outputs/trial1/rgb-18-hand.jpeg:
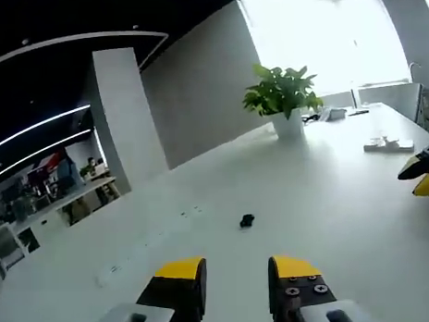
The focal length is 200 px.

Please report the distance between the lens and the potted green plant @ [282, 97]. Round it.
78 centimetres
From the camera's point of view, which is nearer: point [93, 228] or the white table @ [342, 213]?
The white table @ [342, 213]
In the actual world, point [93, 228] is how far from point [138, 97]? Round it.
233 centimetres
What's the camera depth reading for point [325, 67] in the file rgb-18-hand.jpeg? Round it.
171 centimetres
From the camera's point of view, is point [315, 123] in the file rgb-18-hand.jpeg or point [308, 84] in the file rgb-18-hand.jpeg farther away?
Point [315, 123] in the file rgb-18-hand.jpeg
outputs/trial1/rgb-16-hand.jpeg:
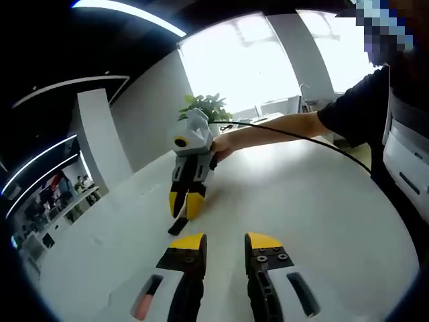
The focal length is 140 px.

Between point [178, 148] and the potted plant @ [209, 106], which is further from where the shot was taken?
The potted plant @ [209, 106]
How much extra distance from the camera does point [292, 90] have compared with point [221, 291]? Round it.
167 centimetres
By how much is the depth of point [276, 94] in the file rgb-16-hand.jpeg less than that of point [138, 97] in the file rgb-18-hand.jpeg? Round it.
63 centimetres
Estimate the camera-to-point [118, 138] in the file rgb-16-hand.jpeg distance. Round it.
215 centimetres
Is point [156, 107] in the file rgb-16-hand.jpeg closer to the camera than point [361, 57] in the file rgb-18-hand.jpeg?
No
